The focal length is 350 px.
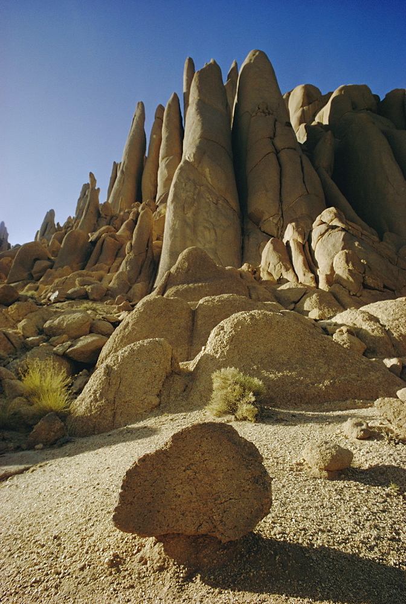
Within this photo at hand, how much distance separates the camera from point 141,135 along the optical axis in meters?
39.9

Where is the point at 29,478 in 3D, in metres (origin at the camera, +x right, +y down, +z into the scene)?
(-1.82, 1.86, 3.68)

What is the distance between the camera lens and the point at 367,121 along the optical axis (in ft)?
75.4

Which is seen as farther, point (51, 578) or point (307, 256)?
point (307, 256)

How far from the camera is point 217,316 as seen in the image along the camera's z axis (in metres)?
7.49

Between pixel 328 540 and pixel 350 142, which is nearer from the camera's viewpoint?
pixel 328 540

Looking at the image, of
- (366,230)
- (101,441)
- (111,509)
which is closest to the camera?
(111,509)

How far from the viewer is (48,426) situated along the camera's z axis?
16.8ft

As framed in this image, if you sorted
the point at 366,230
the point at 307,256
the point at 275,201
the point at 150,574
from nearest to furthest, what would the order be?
1. the point at 150,574
2. the point at 307,256
3. the point at 366,230
4. the point at 275,201

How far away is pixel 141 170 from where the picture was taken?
3772cm

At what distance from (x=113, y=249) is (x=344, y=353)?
19.7m

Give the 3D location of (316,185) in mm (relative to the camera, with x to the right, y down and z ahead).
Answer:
(6665, -6843, 20609)

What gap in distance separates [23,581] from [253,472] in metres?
1.58

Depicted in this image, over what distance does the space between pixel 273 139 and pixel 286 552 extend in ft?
81.1

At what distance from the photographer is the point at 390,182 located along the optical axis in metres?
19.8

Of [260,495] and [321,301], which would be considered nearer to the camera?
[260,495]

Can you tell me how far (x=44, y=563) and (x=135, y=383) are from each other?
3236 millimetres

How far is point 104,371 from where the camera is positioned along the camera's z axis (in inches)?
225

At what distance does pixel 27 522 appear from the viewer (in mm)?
2758

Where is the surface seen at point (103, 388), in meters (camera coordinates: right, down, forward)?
(-1.57, 1.36, 5.50)

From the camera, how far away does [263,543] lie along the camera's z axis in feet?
7.36

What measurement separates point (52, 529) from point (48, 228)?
5791cm

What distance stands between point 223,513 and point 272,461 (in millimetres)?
973
